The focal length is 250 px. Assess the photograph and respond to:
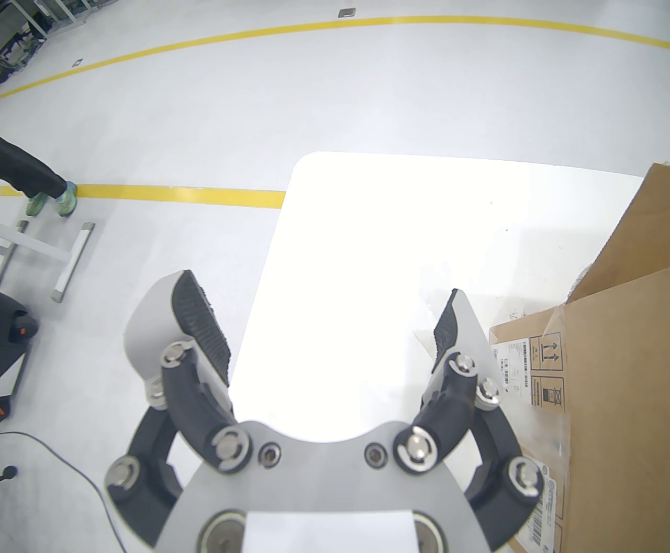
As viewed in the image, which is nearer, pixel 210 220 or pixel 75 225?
pixel 210 220

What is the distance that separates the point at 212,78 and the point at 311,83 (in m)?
0.737

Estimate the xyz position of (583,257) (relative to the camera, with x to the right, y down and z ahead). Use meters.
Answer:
(0.397, -0.033, 0.361)

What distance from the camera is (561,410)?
17.8 cm

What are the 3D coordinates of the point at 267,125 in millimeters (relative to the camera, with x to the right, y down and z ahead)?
(-335, -878, 1407)

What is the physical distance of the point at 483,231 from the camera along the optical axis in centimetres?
40.1

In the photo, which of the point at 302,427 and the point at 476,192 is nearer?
the point at 302,427

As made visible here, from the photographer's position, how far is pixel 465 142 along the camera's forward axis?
1.178 meters

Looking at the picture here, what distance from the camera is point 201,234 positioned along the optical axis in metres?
1.242

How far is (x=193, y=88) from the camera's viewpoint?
162.9 centimetres

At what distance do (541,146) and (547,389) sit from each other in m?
1.429

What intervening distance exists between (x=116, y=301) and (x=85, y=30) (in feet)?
11.696

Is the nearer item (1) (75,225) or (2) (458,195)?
(2) (458,195)

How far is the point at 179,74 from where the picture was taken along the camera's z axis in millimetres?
1713

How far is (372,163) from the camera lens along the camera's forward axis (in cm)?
47.7

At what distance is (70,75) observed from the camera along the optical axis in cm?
206.1

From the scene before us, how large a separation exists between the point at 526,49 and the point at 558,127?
0.633 m

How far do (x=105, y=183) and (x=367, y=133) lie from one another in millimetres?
1612

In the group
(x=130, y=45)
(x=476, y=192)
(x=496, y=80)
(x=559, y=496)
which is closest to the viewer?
(x=559, y=496)

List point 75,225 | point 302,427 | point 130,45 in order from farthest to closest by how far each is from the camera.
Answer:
1. point 130,45
2. point 75,225
3. point 302,427

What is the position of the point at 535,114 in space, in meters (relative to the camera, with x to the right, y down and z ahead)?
(1.056, -0.831, 1.172)

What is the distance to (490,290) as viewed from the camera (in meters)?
0.371

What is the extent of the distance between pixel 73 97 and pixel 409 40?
2.718 meters
